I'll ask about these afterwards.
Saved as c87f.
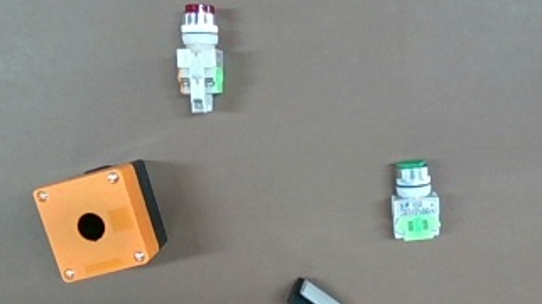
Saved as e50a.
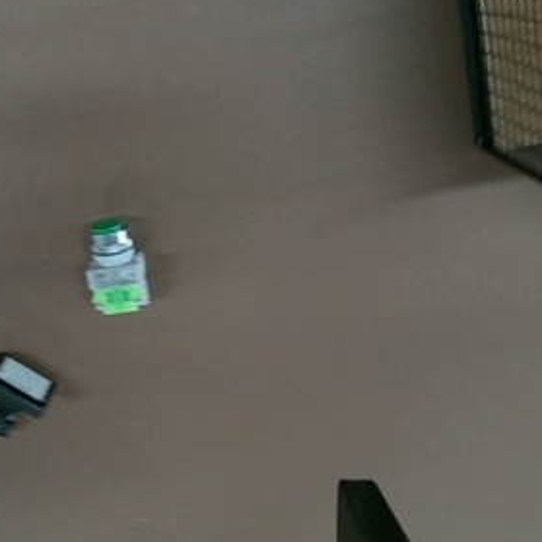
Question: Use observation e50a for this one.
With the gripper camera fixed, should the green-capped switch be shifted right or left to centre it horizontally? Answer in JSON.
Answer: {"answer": "right"}

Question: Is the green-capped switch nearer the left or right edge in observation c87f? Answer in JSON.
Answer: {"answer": "right"}

